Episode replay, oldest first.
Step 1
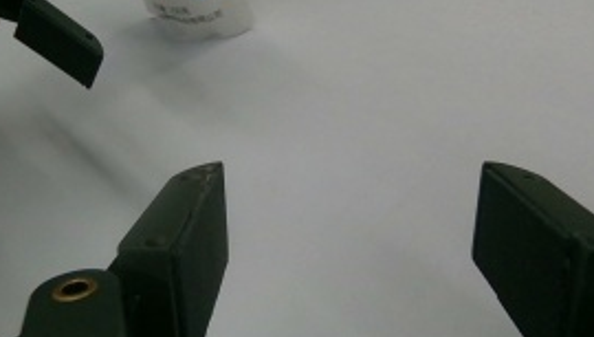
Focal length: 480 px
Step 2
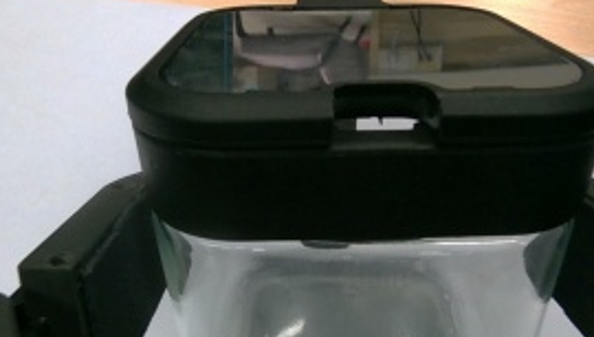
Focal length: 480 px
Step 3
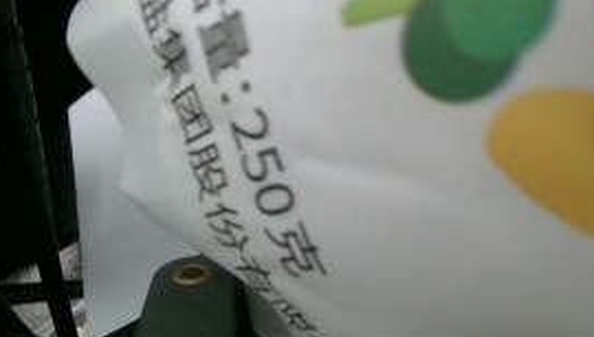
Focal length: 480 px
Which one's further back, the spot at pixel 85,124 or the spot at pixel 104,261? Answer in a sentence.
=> The spot at pixel 85,124 is more distant.
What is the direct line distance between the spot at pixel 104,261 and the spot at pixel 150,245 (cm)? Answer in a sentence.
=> They're about 2.9 centimeters apart.
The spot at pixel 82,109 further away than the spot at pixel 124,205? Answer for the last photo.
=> yes
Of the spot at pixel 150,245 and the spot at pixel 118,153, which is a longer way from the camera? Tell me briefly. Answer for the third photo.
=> Looks like the spot at pixel 118,153.
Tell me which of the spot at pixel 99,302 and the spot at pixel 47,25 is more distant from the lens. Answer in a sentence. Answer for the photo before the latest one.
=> The spot at pixel 47,25 is the farther one.
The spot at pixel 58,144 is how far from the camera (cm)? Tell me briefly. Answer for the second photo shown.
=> 21.0 centimeters or so.
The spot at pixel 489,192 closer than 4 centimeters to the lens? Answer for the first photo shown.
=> no
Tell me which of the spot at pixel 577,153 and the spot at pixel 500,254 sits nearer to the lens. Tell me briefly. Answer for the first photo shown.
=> Should be the spot at pixel 500,254.
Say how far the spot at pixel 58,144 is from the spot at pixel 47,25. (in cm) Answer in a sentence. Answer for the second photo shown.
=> I'd say 9.7 centimeters.
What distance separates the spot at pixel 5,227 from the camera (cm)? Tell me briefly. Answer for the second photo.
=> 18.3 centimeters from the camera.
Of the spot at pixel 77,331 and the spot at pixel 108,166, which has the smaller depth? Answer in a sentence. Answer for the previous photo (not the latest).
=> The spot at pixel 77,331 is the nearer one.
